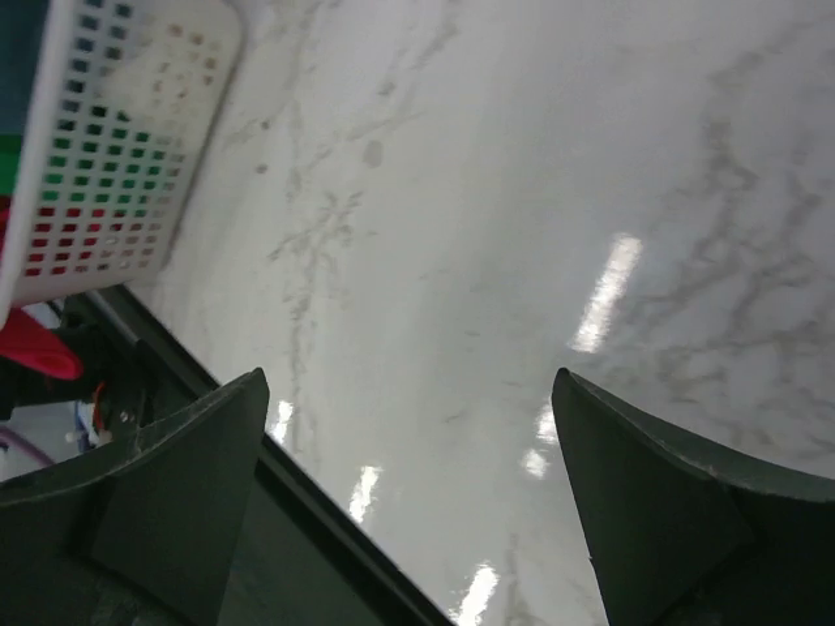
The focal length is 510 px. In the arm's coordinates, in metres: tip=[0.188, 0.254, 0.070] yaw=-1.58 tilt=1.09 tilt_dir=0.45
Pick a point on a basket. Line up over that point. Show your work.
Basket: pixel (132, 78)
Going straight down, the gripper lands at: (512, 374)
Offset right in the picture ≈ -0.184 m
Offset up in the picture ≈ 0.152 m
Picture right, in the arm's axes = (cos(yaw), sin(yaw)) = (cos(-1.58), sin(-1.58)) = (-0.009, -1.000)
Picture up, in the arm's axes = (-sin(yaw), cos(yaw)) = (1.000, -0.009)
Move = offset right * picture right + offset up * picture up = -0.184 * (-0.009, -1.000) + 0.152 * (1.000, -0.009) = (0.154, 0.183) m
Target = tip + move = (0.188, 0.254) + (0.154, 0.183) = (0.342, 0.437) m
Distance to move = sqrt(0.154^2 + 0.183^2) = 0.239 m
Lined up to begin with (within 0.02 m)? 0.239 >= 0.02, so no
